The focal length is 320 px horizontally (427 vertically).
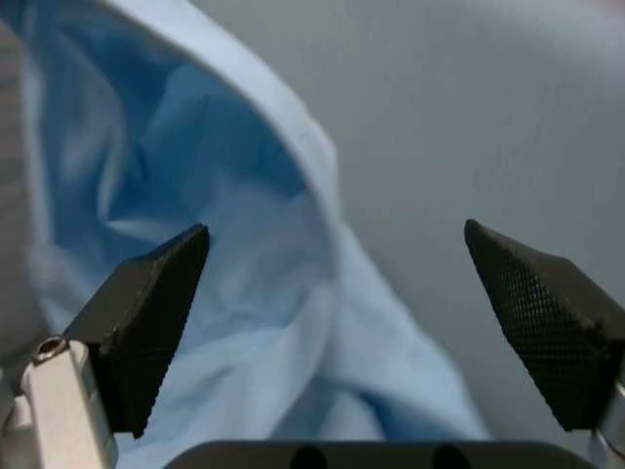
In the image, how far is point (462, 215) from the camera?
429mm

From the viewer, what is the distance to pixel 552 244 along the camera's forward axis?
14.01 inches

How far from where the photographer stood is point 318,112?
60.6 centimetres

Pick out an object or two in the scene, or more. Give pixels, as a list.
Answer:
- shirt (225, 293)
